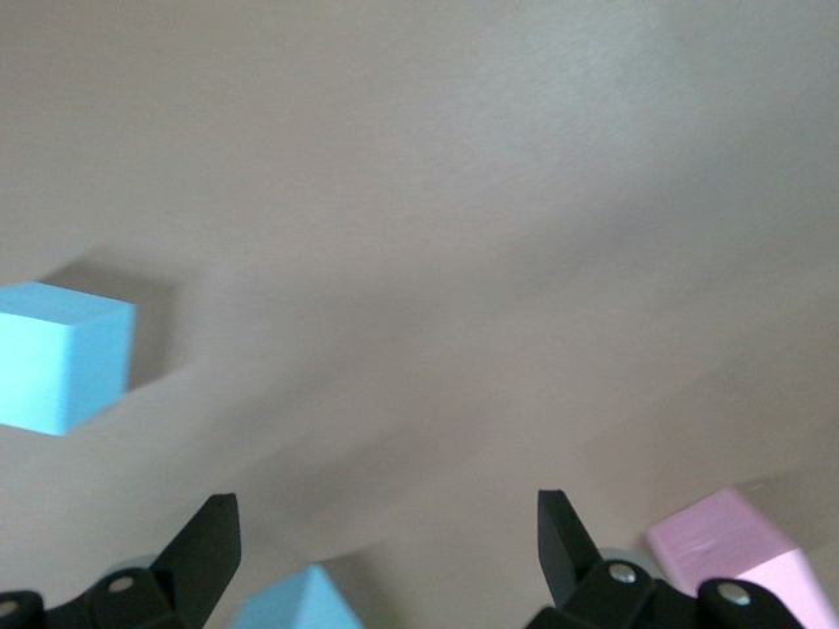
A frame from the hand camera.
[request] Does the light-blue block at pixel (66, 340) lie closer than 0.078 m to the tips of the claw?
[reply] no
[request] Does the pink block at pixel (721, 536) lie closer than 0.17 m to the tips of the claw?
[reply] no
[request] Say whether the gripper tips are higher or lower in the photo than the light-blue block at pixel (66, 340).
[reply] lower
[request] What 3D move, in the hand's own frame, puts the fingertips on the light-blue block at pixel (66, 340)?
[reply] 0.163 m left, 0.038 m up, 0.089 m forward
